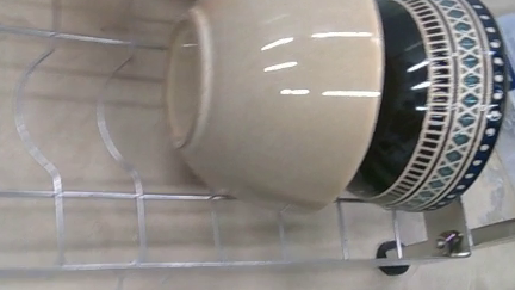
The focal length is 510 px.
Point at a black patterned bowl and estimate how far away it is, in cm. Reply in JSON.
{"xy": [446, 66], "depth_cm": 21.4}
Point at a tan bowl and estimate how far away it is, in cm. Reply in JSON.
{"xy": [278, 48], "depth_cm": 18.9}
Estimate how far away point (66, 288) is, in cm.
27.6
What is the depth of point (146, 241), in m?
0.30
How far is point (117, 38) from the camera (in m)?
0.32
